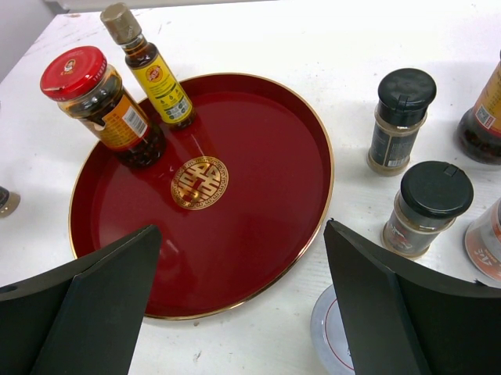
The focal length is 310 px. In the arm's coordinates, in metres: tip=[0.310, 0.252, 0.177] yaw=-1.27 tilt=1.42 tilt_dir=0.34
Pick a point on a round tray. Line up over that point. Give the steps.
Round tray: at (254, 159)
Going straight down, the gripper lands at: (287, 297)
Error right in the picture ~ -0.025 m
Error up in the picture ~ 0.151 m
Picture right, in the arm's axes = (cos(yaw), sin(yaw)) = (cos(-1.27), sin(-1.27)) = (0.296, -0.955)
Picture up, in the arm's axes = (-sin(yaw), cos(yaw)) = (0.955, 0.296)
Move = error right * picture right + error up * picture up = -0.025 * (0.296, -0.955) + 0.151 * (0.955, 0.296) = (0.137, 0.069) m
New position = tip + move = (0.310, 0.252) + (0.137, 0.069) = (0.447, 0.321) m
Length of the move = sqrt(0.137**2 + 0.069**2) = 0.153 m
Lined up before the move (within 0.02 m)? 0.153 >= 0.02, so no
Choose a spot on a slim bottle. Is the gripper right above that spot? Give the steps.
Slim bottle: at (167, 97)
Going straight down, the gripper lands at: (287, 297)
Error right in the picture ~ -0.113 m
Error up in the picture ~ 0.215 m
Picture right, in the arm's axes = (cos(yaw), sin(yaw)) = (cos(-1.27), sin(-1.27)) = (0.296, -0.955)
Picture up, in the arm's axes = (-sin(yaw), cos(yaw)) = (0.955, 0.296)
Move = error right * picture right + error up * picture up = -0.113 * (0.296, -0.955) + 0.215 * (0.955, 0.296) = (0.172, 0.172) m
New position = tip + move = (0.310, 0.252) + (0.172, 0.172) = (0.482, 0.424) m
Length of the move = sqrt(0.172**2 + 0.172**2) = 0.243 m
Lined up (within 0.02 m)? 0.243 >= 0.02, so no
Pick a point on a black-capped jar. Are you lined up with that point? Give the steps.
Black-capped jar: at (408, 90)
Going straight down, the gripper lands at: (287, 297)
Error right in the picture ~ 0.115 m
Error up in the picture ~ 0.121 m
Picture right, in the arm's axes = (cos(yaw), sin(yaw)) = (cos(-1.27), sin(-1.27)) = (0.296, -0.955)
Picture up, in the arm's axes = (-sin(yaw), cos(yaw)) = (0.955, 0.296)
Move = error right * picture right + error up * picture up = 0.115 * (0.296, -0.955) + 0.121 * (0.955, 0.296) = (0.150, -0.074) m
New position = tip + move = (0.310, 0.252) + (0.150, -0.074) = (0.460, 0.178) m
Length of the move = sqrt(0.150**2 + (-0.074)**2) = 0.167 m
Lined up (within 0.02 m)? 0.167 >= 0.02, so no
